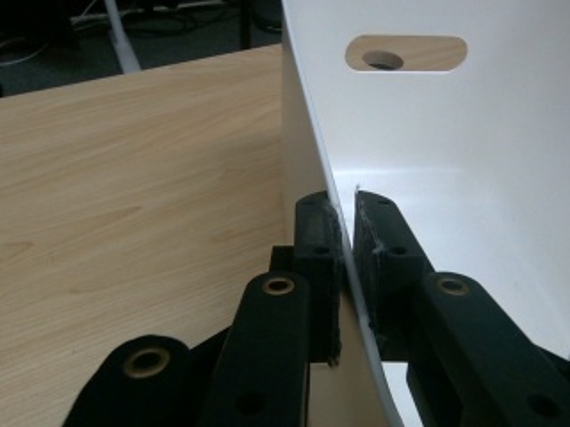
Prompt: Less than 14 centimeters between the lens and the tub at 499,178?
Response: Nope.

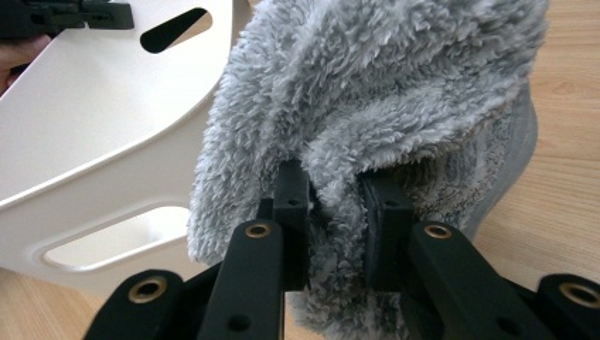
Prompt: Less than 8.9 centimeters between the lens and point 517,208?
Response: Nope.

